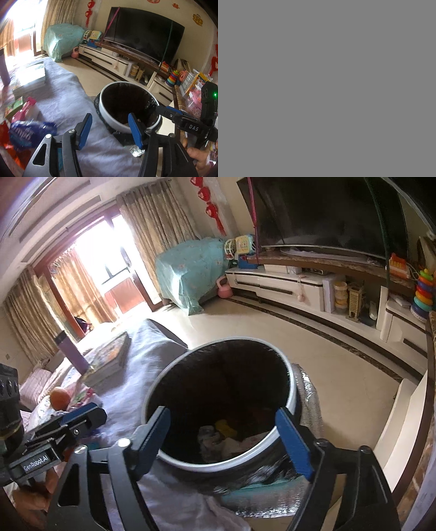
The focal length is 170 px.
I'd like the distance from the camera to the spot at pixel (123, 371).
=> About 33.7 centimeters.
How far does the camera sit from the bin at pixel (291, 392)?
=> About 14.4 centimeters.
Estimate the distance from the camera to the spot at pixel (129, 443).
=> About 6.9 centimeters.
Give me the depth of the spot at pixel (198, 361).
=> About 26.5 centimeters.
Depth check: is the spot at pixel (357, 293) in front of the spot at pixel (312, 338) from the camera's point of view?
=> Yes.
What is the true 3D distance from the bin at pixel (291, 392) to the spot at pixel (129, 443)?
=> About 13.5 centimeters.
